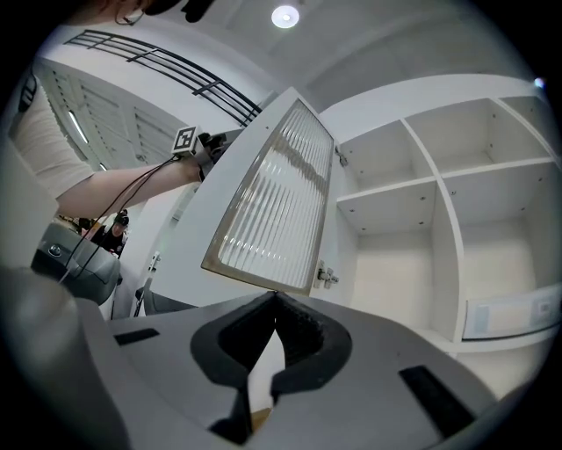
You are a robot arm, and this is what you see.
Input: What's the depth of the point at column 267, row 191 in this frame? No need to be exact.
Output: 0.23 metres
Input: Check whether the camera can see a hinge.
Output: yes
